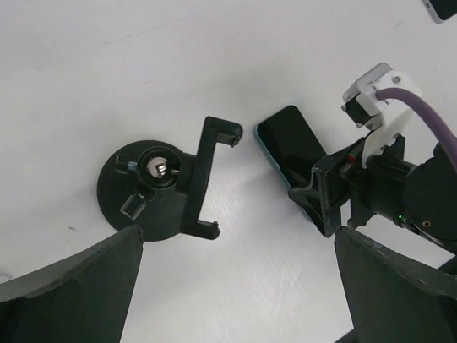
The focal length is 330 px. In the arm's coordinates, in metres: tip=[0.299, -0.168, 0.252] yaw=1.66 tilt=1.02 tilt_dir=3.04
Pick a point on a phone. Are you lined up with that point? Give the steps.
Phone: at (293, 148)
Going straight down, the gripper lands at: (213, 233)
Gap right in the image ≈ 0.139 m
Gap up in the image ≈ 0.104 m
Image right, in the arm's axes = (cos(yaw), sin(yaw)) = (cos(1.66), sin(1.66)) = (-0.089, 0.996)
Image up, in the arm's axes = (-sin(yaw), cos(yaw)) = (-0.996, -0.089)
Move = gap right × image right + gap up × image up = 0.139 × (-0.089, 0.996) + 0.104 × (-0.996, -0.089) = (-0.116, 0.129) m
New position = tip + move = (0.299, -0.168) + (-0.116, 0.129) = (0.183, -0.039) m
Length of the move = √((-0.116)² + 0.129²) = 0.173 m
Lined up (within 0.02 m)? 0.173 ≥ 0.02, so no
